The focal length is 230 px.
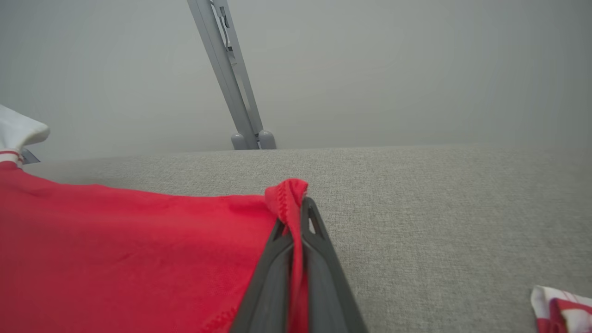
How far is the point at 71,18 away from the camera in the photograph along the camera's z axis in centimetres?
50.7

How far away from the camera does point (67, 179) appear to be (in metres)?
0.356

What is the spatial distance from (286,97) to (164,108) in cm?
34.8

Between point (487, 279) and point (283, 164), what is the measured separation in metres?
0.205

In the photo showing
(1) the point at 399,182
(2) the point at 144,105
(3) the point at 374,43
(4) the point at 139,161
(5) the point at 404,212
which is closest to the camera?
(5) the point at 404,212

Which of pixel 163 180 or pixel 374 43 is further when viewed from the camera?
pixel 374 43

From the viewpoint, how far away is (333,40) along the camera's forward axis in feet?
1.402

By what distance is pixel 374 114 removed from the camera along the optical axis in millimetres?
499

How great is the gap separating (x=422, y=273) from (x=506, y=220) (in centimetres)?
8.1

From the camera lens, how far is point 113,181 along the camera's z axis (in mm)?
310

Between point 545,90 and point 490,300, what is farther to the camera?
point 545,90

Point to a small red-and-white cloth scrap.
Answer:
(558, 307)

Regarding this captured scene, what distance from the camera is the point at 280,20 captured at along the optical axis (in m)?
0.428

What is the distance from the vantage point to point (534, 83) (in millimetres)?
383

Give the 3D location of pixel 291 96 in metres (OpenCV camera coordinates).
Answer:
(-0.008, -0.199, 0.523)

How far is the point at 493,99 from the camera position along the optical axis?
1.374 ft

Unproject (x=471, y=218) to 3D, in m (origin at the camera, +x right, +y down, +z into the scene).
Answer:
(0.133, 0.026, 0.167)

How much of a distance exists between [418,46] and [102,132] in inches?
36.46
